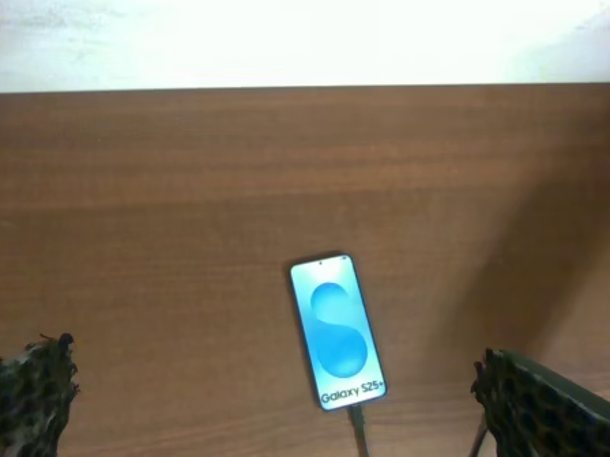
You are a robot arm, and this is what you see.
Query: Hey, is the phone @ (334, 320) within 53 centimeters of your fingertips right now? True or false?
Result: true
